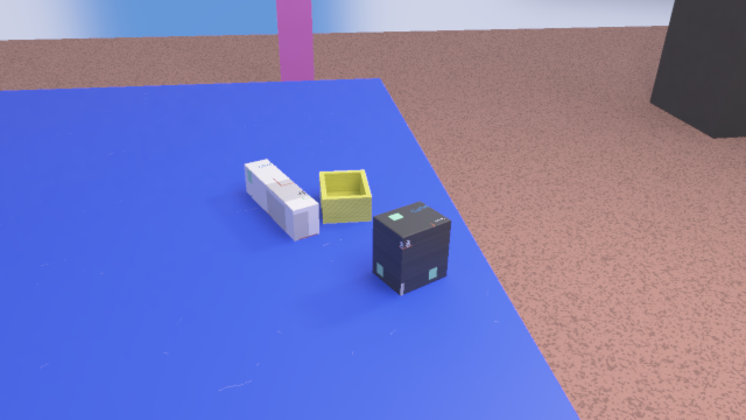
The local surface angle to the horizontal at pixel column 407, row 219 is 0 degrees.
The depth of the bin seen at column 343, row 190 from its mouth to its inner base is 0.030 metres.
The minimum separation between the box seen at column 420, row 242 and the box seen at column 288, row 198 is 0.110 metres.
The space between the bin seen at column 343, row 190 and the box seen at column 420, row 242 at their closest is 0.101 metres.
